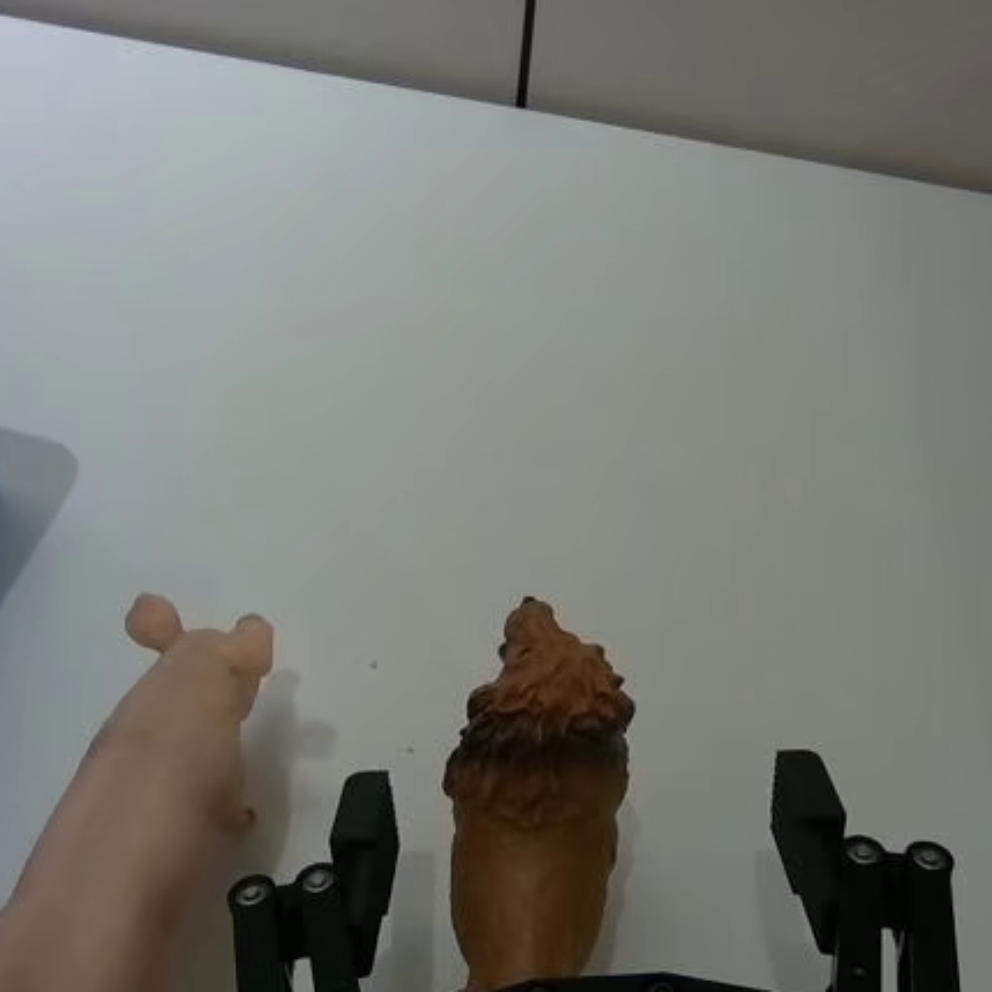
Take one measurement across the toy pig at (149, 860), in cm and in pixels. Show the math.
Physical size ≈ 3.0 cm
Opposite edges: (44, 825), (211, 882)
Apparent size = √((211 - 44)² + (882 - 825)²) = 176 px
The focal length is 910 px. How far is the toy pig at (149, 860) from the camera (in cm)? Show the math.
Distance = focal length × physical size / apparent size = 910 × 3.0 / 176 = 15.5 cm
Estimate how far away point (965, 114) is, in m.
0.398
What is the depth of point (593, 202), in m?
0.372
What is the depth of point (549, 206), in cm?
36.6
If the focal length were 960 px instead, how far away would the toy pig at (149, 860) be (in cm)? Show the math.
Distance = focal length × physical size / apparent size = 960 × 3.0 / 176 = 16.4 cm
